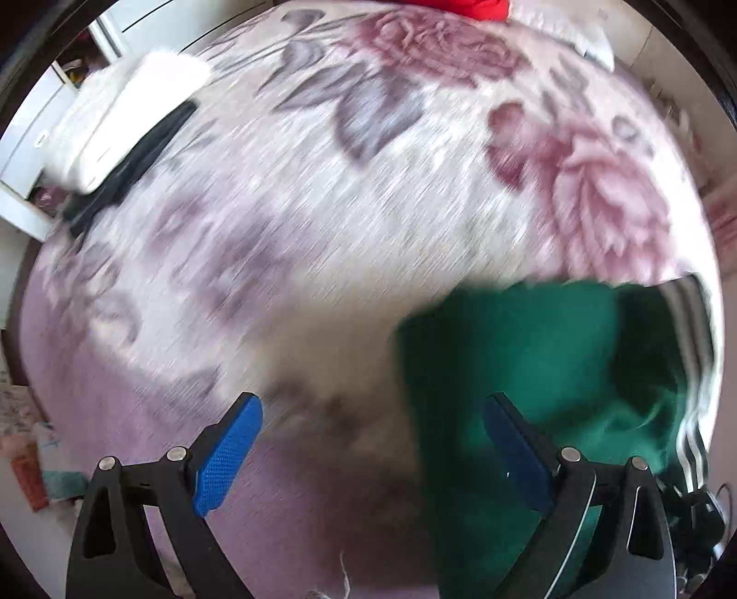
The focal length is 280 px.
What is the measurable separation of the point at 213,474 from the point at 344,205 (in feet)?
0.843

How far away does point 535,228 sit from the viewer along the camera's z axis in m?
0.262

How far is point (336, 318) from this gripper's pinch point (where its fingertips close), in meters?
0.121

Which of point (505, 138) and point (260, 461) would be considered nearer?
point (260, 461)

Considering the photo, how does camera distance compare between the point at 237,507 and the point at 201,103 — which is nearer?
the point at 237,507

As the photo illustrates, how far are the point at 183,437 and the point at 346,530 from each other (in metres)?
0.182

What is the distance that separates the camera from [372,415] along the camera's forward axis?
227 millimetres

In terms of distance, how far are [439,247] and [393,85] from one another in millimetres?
250

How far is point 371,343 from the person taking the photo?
0.240 meters

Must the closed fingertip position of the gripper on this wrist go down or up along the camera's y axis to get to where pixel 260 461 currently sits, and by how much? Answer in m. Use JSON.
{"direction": "down", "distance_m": 0.100}

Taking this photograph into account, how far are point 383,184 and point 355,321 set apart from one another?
14.7 centimetres

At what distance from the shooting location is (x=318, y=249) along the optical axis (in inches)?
10.16

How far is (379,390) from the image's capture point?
23.2cm

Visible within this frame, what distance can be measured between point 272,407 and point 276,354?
0.048m

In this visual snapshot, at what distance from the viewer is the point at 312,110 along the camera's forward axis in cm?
29.1

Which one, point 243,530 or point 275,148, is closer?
point 243,530

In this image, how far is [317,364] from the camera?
236 mm

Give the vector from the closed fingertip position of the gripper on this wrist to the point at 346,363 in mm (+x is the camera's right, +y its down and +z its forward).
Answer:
(-21, 9, 106)

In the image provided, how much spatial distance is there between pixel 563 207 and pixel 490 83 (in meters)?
0.242

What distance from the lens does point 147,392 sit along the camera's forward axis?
8.83 inches

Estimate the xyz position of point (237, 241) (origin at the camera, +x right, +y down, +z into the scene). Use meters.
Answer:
(-0.137, -0.072, 0.260)

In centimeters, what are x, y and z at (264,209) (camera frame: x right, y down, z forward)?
(-11.3, -10.7, 26.8)

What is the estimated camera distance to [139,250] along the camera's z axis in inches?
10.13

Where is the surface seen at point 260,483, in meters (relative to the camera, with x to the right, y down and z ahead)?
(-0.102, 0.158, 0.210)

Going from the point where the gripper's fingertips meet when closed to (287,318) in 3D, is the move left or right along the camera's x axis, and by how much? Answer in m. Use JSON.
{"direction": "left", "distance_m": 0.075}
